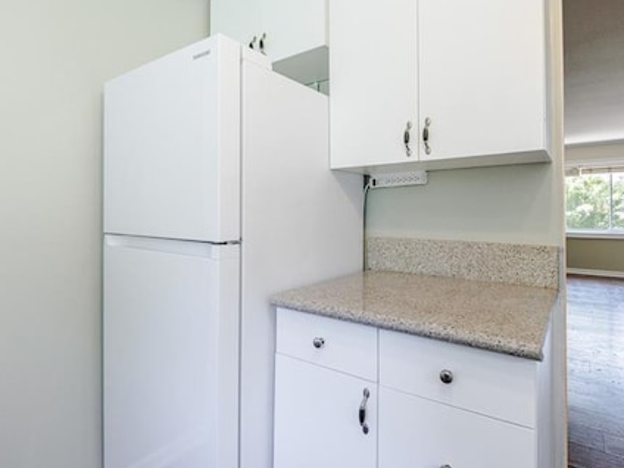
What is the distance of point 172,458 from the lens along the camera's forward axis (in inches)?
49.7

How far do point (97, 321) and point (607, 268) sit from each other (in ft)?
24.8

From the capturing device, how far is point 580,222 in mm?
6257

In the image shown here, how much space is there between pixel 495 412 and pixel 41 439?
61.9 inches

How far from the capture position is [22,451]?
146cm

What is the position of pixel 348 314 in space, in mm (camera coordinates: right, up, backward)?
(108, -218, -1020)

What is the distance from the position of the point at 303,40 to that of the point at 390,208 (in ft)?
2.61

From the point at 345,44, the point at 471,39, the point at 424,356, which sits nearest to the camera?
the point at 424,356

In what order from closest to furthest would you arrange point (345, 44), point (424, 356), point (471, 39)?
point (424, 356) → point (471, 39) → point (345, 44)

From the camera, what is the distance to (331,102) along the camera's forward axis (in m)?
1.42

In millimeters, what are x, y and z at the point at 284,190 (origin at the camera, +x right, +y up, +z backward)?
(-82, 153, -1272)

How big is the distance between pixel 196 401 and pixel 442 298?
80 cm

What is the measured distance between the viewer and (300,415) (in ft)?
3.83

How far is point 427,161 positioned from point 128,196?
107 centimetres

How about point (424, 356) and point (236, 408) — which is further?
point (236, 408)

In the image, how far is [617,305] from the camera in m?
4.14

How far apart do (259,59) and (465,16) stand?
2.20ft

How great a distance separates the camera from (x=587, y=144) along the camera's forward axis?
582 centimetres

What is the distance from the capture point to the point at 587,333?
3260mm

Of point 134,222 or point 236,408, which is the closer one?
point 236,408

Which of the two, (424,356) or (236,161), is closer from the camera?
(424,356)

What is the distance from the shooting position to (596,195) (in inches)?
235

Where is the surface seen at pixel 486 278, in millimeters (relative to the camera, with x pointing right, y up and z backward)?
(689, -173, -1365)
